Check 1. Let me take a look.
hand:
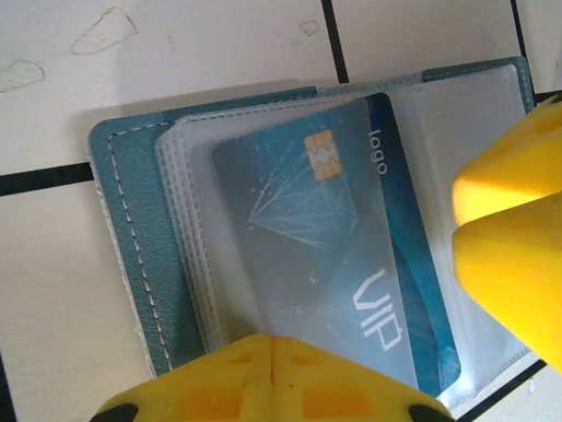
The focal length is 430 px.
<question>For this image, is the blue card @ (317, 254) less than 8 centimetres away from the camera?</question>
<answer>no</answer>
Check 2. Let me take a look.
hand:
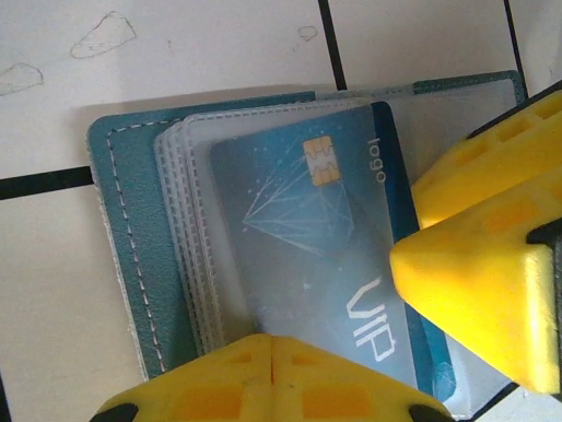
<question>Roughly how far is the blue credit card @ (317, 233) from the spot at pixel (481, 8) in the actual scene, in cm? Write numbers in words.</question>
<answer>thirteen centimetres</answer>
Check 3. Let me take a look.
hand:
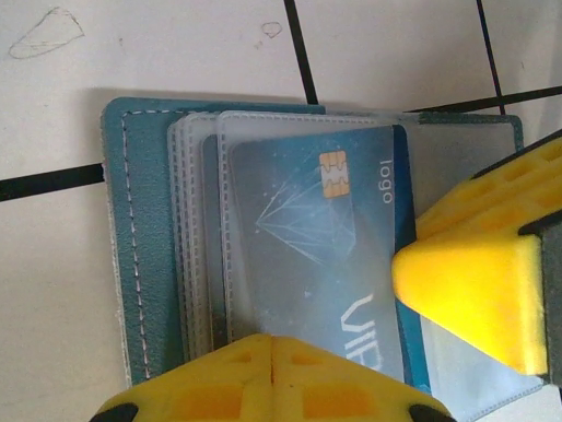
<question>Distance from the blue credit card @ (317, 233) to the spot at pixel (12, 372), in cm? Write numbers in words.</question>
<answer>seven centimetres</answer>
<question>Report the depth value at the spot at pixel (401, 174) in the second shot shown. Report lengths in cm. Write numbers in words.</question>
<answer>twelve centimetres</answer>
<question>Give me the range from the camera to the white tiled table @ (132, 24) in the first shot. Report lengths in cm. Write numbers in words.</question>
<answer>nine centimetres</answer>
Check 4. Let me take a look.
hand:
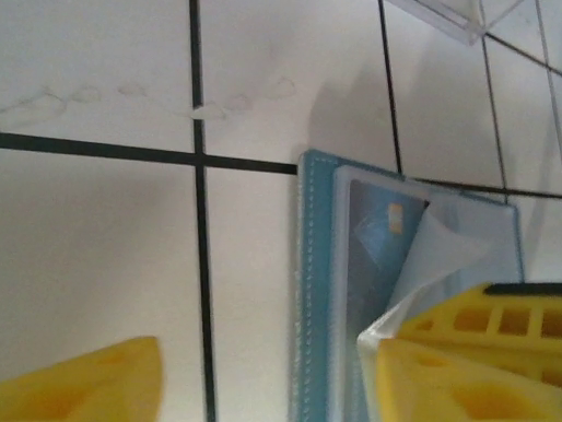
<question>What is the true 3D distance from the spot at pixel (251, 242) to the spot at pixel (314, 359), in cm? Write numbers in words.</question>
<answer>four centimetres</answer>
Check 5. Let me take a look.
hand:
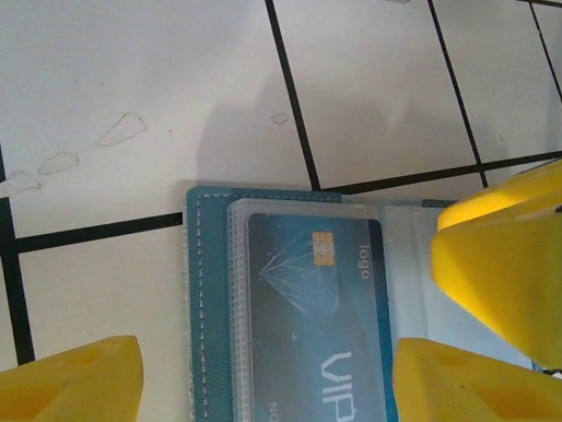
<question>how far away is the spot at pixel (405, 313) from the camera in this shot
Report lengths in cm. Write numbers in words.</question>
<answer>sixteen centimetres</answer>
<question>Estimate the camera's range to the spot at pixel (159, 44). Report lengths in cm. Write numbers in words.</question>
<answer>fourteen centimetres</answer>
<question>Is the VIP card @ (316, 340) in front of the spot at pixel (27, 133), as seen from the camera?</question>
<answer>no</answer>
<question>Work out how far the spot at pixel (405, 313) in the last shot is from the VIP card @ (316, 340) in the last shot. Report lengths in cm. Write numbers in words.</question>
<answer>four centimetres</answer>
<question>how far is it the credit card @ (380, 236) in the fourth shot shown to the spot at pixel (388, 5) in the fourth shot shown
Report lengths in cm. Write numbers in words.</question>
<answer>twelve centimetres</answer>
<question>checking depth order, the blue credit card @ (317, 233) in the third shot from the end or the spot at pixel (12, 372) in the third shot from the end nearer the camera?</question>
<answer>the spot at pixel (12, 372) in the third shot from the end</answer>
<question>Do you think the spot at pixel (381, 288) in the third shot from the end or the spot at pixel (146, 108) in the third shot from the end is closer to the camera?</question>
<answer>the spot at pixel (146, 108) in the third shot from the end</answer>
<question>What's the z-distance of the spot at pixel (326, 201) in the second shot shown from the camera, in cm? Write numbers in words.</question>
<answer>ten centimetres</answer>
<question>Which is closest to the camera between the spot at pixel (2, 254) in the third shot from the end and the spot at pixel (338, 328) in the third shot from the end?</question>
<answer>the spot at pixel (2, 254) in the third shot from the end</answer>
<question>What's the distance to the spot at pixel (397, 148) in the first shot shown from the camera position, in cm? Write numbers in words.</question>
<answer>twelve centimetres</answer>
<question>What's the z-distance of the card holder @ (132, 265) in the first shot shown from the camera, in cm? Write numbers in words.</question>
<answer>nine centimetres</answer>
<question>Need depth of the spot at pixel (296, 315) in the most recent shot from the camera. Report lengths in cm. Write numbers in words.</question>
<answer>thirteen centimetres</answer>
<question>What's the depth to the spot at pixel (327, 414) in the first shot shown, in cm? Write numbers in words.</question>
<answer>seven centimetres</answer>
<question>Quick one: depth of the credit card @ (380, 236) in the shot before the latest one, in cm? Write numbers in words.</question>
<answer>sixteen centimetres</answer>
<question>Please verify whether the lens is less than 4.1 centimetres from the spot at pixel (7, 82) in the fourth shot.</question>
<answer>no</answer>
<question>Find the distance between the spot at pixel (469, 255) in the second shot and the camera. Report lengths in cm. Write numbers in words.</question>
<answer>nine centimetres</answer>
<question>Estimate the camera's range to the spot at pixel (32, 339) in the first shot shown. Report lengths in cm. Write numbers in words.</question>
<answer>eight centimetres</answer>
